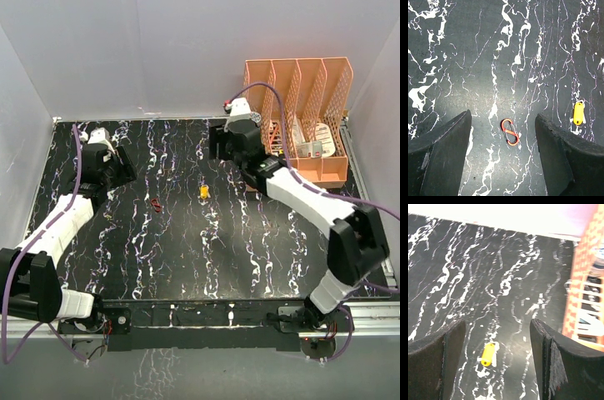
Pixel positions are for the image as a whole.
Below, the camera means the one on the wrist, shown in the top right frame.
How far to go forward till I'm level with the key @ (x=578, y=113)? 12.0 centimetres from the fingertips.
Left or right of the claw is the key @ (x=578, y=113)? Easy: right.
